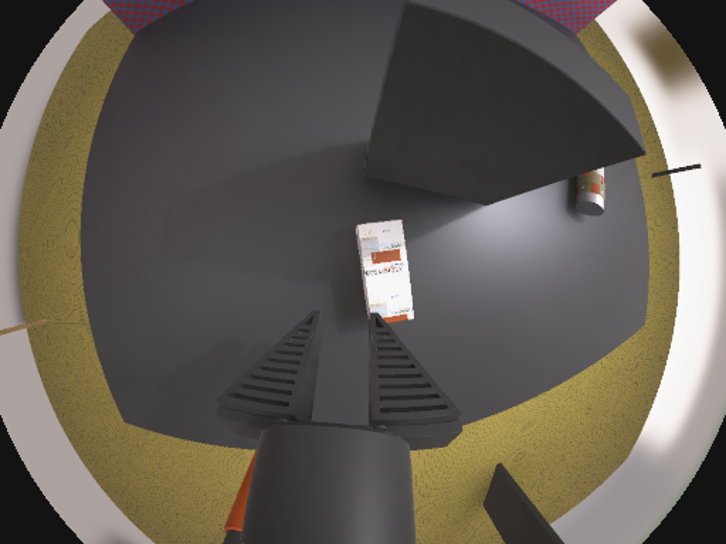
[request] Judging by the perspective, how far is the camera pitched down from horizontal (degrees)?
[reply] 85°.
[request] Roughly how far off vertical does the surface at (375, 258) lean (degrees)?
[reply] 90°.
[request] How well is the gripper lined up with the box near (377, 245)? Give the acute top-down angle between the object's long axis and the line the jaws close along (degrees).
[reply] 81°.
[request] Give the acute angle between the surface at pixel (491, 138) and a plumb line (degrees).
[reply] 0°.
